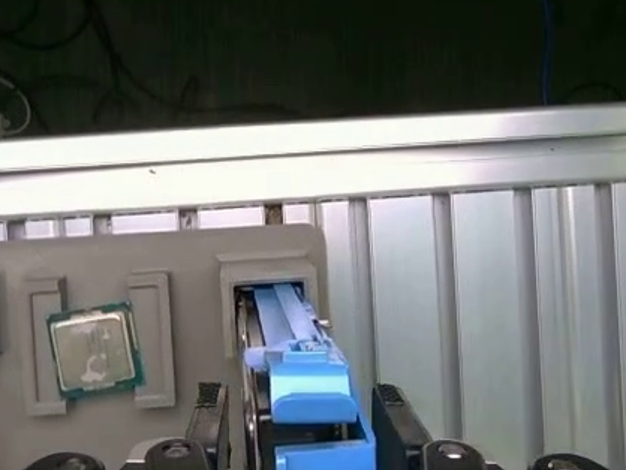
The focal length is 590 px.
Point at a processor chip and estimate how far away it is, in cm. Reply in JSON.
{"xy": [92, 340], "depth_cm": 25.5}
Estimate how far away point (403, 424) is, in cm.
12.4
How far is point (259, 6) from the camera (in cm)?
112.4
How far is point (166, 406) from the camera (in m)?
0.266
